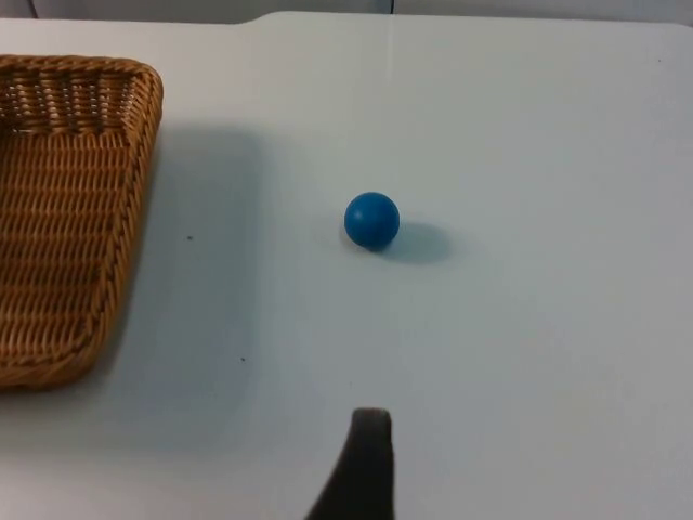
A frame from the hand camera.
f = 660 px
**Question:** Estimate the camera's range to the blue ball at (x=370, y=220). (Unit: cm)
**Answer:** 49.6 cm

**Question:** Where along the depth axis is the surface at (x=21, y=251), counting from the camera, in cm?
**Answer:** 49.6 cm

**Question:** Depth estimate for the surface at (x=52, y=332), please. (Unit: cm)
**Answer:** 45.6 cm

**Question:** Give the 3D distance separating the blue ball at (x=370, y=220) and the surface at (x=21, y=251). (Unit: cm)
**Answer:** 26.2 cm

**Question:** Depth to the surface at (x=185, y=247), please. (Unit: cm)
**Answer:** 51.7 cm

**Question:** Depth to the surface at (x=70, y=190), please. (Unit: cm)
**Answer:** 53.7 cm

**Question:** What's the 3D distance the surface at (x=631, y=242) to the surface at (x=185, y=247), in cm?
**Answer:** 35.9 cm

